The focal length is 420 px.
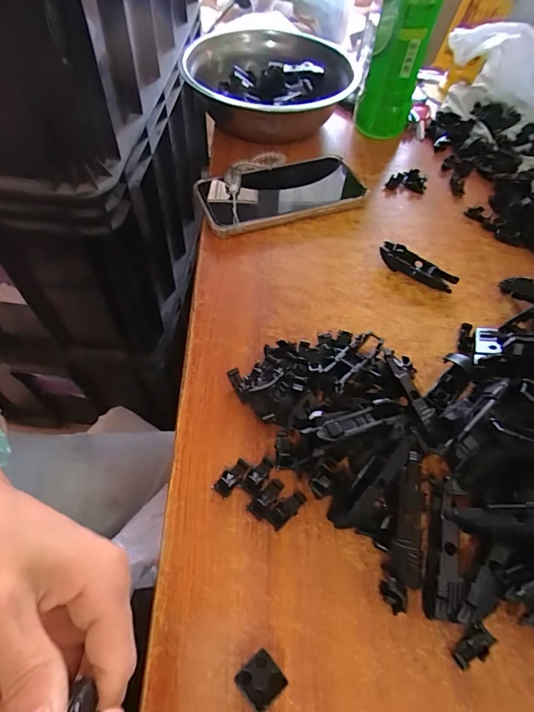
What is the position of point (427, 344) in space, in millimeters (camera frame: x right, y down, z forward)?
(130, -10, 338)

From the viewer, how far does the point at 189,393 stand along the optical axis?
0.306 metres

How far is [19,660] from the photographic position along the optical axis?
14.9cm

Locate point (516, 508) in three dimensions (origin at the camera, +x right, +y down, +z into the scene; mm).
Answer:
(139, 85, 232)

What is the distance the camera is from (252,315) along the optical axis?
0.350 metres

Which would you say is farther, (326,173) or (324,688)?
(326,173)

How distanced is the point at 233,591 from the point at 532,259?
0.387m

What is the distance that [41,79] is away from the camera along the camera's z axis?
33.1 cm

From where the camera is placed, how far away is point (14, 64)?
324 millimetres

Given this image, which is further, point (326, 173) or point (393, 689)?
point (326, 173)

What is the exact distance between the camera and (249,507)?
0.259 metres

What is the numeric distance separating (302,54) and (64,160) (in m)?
0.342

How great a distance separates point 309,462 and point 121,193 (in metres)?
0.366

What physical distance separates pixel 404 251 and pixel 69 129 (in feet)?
1.047

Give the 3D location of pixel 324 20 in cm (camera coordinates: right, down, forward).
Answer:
(15.7, -92.5, 114.8)

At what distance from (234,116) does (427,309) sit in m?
0.291

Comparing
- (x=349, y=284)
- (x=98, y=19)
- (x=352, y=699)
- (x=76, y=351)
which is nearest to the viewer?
(x=352, y=699)

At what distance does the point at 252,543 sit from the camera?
249 mm

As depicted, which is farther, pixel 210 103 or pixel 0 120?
pixel 210 103

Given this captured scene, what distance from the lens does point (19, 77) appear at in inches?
13.05

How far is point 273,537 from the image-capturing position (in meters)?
0.251

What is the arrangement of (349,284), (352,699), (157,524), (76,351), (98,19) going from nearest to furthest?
1. (352,699)
2. (157,524)
3. (349,284)
4. (98,19)
5. (76,351)

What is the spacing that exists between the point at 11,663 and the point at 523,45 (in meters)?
0.644
